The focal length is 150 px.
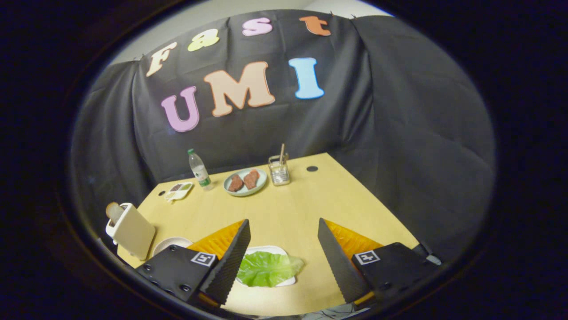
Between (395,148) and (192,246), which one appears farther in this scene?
(395,148)

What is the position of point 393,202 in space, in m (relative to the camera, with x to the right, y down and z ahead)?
(0.719, 0.281, 0.773)

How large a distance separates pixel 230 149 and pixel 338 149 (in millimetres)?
704

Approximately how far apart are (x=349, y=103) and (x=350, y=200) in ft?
2.280

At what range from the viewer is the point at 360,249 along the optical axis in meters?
0.079

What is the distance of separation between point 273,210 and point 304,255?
0.718 ft

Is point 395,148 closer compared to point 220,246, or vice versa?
point 220,246

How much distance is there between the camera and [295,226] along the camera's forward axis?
0.397 metres

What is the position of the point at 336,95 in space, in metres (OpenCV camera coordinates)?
(0.289, -0.484, 0.748)

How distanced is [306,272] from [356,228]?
195 mm

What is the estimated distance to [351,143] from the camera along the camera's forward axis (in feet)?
3.000

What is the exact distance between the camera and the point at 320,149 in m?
0.899

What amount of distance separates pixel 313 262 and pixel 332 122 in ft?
2.706

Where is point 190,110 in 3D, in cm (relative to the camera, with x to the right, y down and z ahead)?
(-61.5, -39.8, 70.4)

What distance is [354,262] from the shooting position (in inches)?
2.49

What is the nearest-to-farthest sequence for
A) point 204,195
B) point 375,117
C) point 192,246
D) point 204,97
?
1. point 192,246
2. point 204,195
3. point 204,97
4. point 375,117

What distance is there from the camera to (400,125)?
62.8 centimetres

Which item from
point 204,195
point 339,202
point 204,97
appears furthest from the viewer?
point 204,97

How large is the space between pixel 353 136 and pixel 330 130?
17.3 centimetres

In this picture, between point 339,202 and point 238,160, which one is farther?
point 238,160

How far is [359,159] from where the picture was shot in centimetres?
94.5

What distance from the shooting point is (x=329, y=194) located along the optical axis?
521 millimetres

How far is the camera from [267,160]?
931 millimetres
